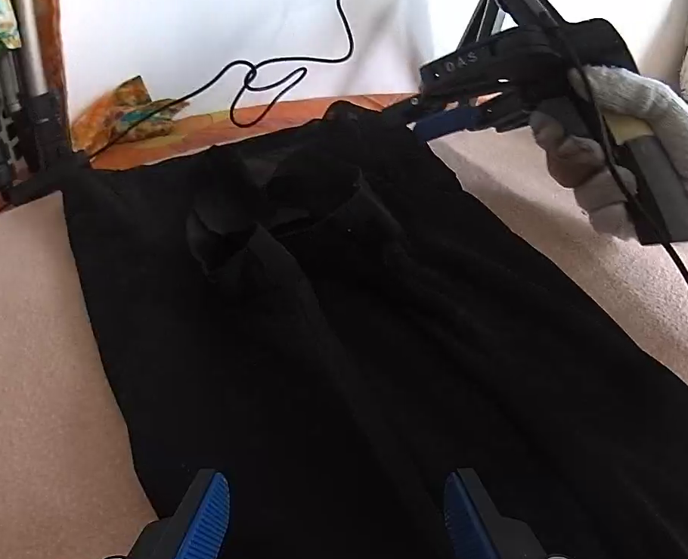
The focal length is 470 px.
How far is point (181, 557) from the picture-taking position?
0.07m

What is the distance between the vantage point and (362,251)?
8.62 inches

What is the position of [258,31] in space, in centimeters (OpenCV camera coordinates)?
(-7.8, -24.0, 39.5)

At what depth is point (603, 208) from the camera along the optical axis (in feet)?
0.76

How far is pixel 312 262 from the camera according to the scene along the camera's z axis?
0.22 m

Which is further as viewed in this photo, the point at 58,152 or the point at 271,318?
the point at 58,152

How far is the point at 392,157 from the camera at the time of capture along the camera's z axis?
1.018 ft

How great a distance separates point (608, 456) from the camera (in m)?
0.15

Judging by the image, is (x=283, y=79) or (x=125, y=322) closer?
(x=125, y=322)

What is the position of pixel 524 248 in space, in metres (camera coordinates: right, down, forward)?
(0.099, -0.020, 0.245)

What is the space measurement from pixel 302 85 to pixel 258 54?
0.06m

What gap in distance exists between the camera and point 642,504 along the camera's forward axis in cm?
13.1

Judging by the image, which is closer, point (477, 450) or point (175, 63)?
point (477, 450)

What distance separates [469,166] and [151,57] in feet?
0.95

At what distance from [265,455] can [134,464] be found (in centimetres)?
4.8

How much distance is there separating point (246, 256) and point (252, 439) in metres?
0.08

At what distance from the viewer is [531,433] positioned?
15.5 centimetres

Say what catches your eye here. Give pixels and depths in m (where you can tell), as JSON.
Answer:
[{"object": "colourful scarf", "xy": [6, 45], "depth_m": 0.237}, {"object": "long black garment", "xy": [384, 385], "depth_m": 0.168}, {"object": "cable", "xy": [286, 75]}]
